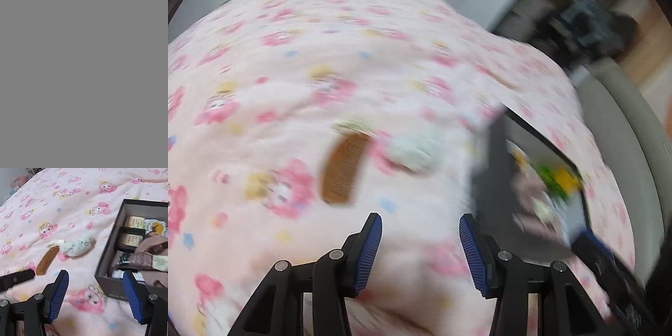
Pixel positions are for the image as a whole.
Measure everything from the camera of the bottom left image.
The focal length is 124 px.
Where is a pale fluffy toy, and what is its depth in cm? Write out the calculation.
Location: (76, 246)
Edge pixels: (62, 253), (93, 240)
Span in the image = √((93 − 62)² + (253 − 240)²) = 34 px
Physical span ≈ 9.8 cm
Depth = focal length × physical span / span in the image = 124 × 9.8 / 34 = 35.7 cm
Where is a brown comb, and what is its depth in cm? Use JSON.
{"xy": [47, 261], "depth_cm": 35.7}
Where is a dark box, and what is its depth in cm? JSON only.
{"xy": [109, 263], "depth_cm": 25.5}
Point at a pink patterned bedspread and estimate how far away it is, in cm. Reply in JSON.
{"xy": [117, 178], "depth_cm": 55.8}
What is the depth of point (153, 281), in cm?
20.3
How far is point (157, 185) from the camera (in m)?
0.492
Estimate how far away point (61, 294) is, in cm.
9.2
